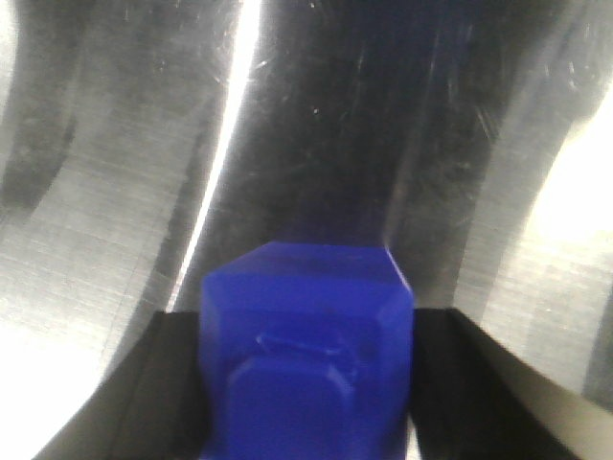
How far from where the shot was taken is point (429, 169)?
0.497 feet

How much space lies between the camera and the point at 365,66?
0.502ft

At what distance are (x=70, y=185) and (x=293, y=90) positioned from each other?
0.082 metres

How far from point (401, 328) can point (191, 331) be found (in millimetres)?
40

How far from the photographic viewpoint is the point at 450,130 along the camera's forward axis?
0.151 meters

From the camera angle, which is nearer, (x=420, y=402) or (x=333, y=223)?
(x=420, y=402)

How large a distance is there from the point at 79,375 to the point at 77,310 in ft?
0.073

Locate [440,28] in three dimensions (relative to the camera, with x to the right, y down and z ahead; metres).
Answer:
(0.043, -0.059, 0.151)

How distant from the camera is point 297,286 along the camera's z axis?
0.090m

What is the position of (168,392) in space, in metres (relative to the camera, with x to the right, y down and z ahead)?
(-0.022, 0.029, 0.077)

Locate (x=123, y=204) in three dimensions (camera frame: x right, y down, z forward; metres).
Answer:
(-0.062, -0.003, 0.159)

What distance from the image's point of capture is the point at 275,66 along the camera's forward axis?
0.155 meters

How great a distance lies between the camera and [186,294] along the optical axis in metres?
0.158

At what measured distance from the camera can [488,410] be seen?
0.070 metres

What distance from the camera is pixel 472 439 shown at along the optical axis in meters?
0.066

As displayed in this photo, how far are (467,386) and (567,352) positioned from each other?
91mm

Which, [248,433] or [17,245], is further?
[17,245]

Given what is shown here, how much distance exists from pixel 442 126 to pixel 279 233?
0.063 m

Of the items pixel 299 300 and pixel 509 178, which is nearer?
pixel 299 300

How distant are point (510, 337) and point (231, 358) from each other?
0.104 meters

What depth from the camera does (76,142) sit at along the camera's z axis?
16.0cm
